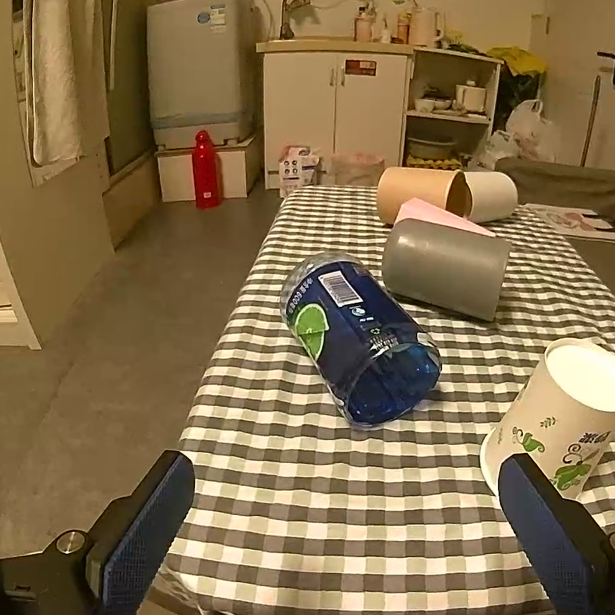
estimated width of the blue bottle (inches) = 2
closer: the paper cup at (441,188) or the blue bottle = blue bottle
length estimate for the blue bottle (inches) = 5
